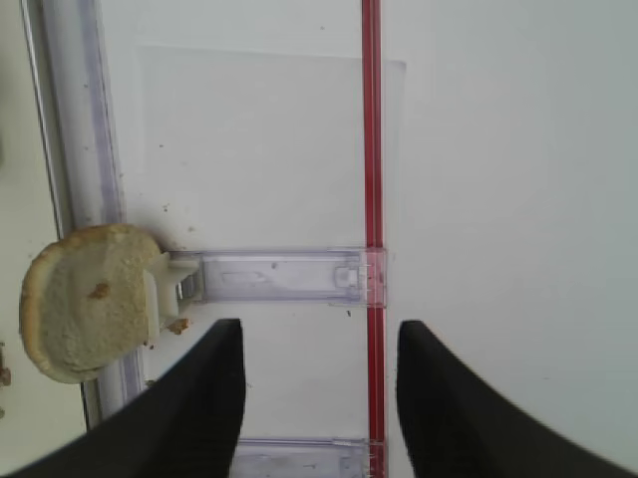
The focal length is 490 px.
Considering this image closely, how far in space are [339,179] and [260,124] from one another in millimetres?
57

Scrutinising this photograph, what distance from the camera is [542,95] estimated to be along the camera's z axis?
0.275 m

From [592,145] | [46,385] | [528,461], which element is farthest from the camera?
[46,385]

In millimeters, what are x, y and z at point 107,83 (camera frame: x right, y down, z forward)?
(-127, -84, 291)

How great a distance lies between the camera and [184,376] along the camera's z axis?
0.292 ft

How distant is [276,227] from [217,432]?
0.763 feet

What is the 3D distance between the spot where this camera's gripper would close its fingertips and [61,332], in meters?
0.185

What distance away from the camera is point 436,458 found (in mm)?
65

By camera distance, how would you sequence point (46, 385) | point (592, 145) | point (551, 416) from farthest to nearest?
1. point (46, 385)
2. point (551, 416)
3. point (592, 145)

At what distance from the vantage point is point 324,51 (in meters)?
0.278

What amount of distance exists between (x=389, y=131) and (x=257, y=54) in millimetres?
88

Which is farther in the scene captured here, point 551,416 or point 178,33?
point 551,416

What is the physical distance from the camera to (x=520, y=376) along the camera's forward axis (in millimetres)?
311

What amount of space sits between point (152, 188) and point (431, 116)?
0.573 feet

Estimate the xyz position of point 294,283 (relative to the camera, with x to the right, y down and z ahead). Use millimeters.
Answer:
(-17, 38, 309)

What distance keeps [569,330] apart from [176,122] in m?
0.271

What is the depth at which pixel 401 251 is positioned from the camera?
0.300m

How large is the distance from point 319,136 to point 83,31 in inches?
5.89

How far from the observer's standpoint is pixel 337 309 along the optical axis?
311 mm

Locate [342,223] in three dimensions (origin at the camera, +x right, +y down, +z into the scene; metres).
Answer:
(0.013, 0.000, 0.299)

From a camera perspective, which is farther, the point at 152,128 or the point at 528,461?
the point at 152,128

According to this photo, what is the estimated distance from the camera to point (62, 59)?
0.946 ft

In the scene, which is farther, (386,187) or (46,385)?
(46,385)

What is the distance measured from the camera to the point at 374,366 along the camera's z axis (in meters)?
0.315

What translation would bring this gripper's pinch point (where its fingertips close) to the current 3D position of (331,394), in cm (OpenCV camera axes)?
(0.7, 8.0, 20.4)

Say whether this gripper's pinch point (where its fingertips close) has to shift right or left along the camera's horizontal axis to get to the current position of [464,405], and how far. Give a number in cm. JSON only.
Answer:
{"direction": "right", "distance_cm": 2.3}

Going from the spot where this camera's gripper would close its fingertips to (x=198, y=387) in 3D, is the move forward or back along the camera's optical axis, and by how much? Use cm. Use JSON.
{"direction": "back", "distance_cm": 3.4}
